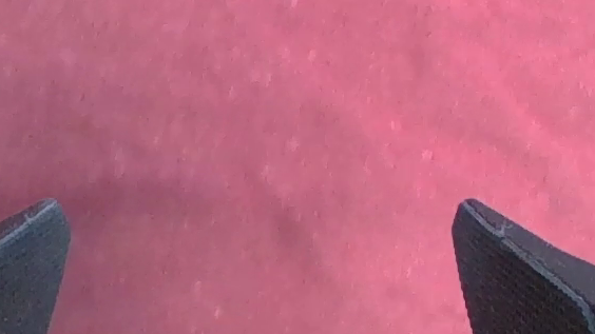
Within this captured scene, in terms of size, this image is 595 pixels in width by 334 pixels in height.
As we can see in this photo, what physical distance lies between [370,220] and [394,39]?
6.4 cm

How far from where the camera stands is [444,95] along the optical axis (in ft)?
0.822

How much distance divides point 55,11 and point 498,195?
0.174 m

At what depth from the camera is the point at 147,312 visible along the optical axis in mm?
209

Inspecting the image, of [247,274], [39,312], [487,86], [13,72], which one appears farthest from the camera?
[487,86]

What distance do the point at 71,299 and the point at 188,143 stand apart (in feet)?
0.185

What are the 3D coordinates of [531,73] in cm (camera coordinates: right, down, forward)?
(9.1, -3.7, 26.8)

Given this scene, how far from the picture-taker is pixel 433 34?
0.805 feet

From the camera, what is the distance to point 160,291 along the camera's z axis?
0.210 m

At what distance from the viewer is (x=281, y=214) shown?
22.6 cm

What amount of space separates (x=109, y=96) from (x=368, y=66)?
0.291 feet

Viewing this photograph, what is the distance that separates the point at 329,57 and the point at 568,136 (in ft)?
0.376

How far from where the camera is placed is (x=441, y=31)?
247 mm

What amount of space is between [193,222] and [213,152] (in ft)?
0.074

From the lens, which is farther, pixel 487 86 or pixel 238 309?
pixel 487 86

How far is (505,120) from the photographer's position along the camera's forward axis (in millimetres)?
265

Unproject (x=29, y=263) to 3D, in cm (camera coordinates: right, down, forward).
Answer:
(-5.0, 1.8, 12.7)

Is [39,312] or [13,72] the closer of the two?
[39,312]

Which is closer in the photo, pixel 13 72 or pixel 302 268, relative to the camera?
pixel 13 72

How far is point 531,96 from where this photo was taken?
0.269 meters

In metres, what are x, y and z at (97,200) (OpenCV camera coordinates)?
(-0.058, 0.010, 0.199)

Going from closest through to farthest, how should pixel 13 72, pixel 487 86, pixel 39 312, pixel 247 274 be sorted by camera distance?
pixel 39 312 → pixel 13 72 → pixel 247 274 → pixel 487 86

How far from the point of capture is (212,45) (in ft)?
0.686
